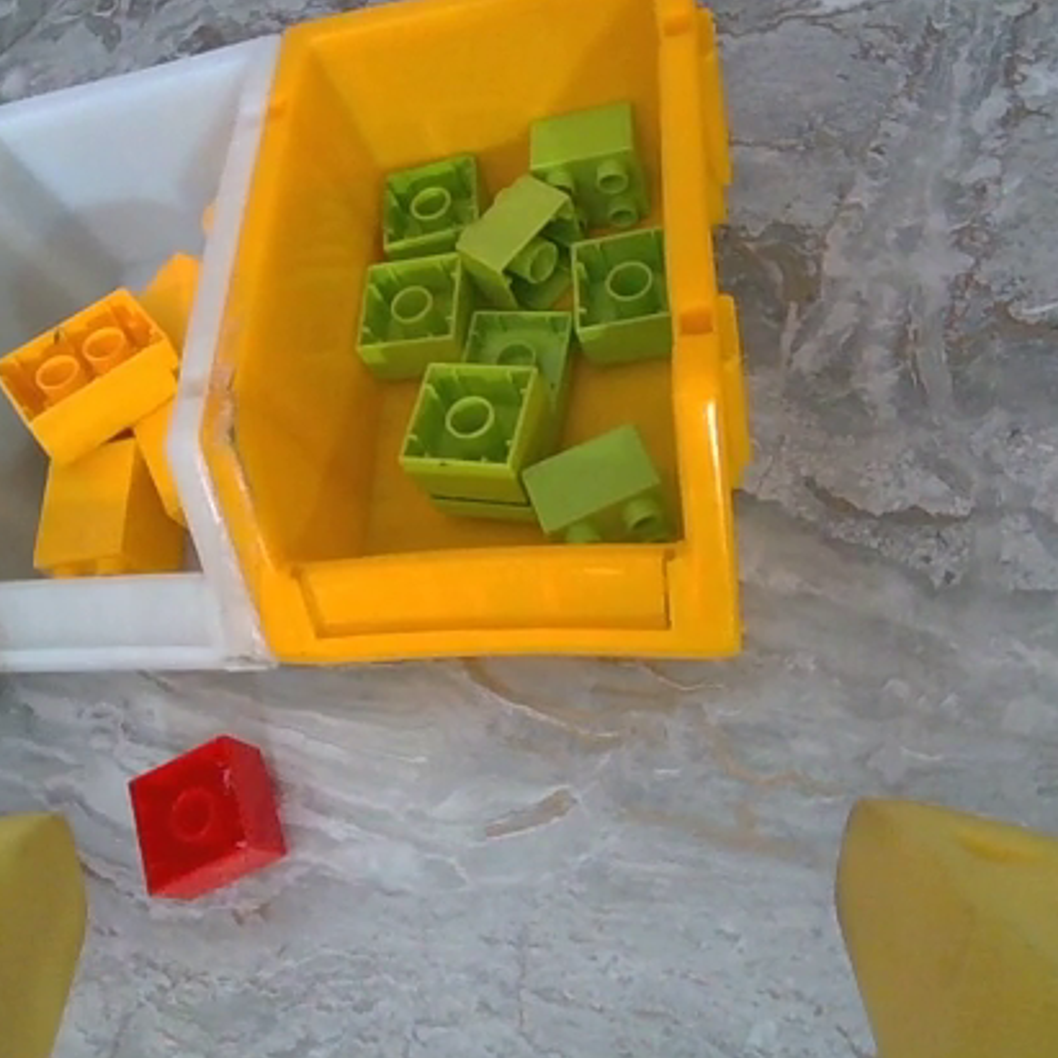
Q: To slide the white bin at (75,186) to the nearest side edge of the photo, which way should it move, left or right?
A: left
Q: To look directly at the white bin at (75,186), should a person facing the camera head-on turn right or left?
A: right
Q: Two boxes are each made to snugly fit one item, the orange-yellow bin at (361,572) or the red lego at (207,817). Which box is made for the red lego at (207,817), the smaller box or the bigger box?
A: the smaller box
